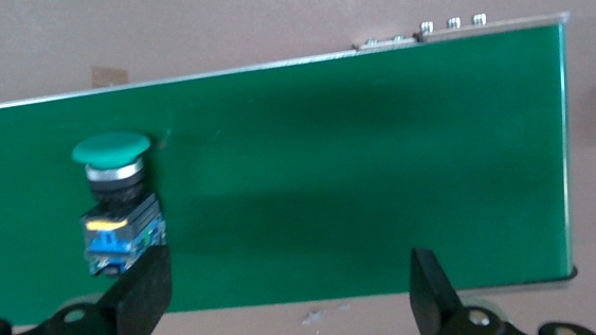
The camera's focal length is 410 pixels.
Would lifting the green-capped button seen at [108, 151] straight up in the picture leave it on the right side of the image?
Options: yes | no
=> no
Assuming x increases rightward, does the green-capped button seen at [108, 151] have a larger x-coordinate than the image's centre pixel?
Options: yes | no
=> no
